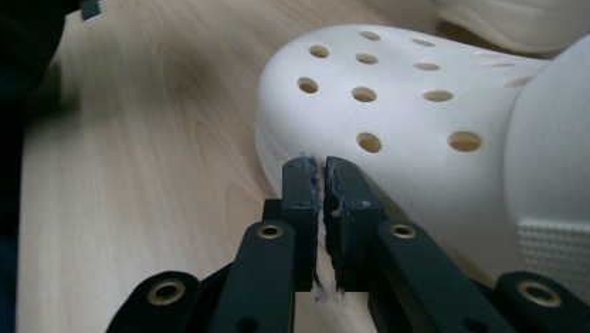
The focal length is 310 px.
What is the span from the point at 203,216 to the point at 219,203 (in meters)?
0.01

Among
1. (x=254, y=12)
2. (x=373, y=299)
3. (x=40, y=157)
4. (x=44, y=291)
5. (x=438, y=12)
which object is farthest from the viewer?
(x=254, y=12)

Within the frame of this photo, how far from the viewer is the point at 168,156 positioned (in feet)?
0.65

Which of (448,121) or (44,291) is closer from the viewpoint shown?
(448,121)

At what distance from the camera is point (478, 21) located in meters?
0.17

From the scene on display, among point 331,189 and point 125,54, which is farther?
point 125,54

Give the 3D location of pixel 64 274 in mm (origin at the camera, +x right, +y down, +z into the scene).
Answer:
(-126, 59, 166)

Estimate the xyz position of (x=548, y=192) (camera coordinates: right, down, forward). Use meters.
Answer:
(0.057, 0.006, 0.070)

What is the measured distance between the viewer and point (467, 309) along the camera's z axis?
0.05 meters

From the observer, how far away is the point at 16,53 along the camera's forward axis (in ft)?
0.61

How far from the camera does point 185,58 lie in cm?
25.6

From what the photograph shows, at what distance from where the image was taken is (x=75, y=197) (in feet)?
0.64

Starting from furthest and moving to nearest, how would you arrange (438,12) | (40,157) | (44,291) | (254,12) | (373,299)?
1. (254,12)
2. (40,157)
3. (438,12)
4. (44,291)
5. (373,299)

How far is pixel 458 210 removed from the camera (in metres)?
0.08

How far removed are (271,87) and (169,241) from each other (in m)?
0.10

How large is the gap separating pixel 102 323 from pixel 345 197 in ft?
0.47

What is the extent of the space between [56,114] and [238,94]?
0.16m

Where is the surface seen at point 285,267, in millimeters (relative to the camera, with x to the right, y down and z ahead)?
(-2, 19, 59)

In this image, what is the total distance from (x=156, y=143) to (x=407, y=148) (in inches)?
6.74

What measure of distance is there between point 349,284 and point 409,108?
6.0 cm

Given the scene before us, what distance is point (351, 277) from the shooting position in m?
0.08

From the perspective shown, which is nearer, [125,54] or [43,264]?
[43,264]

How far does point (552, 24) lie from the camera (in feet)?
0.51
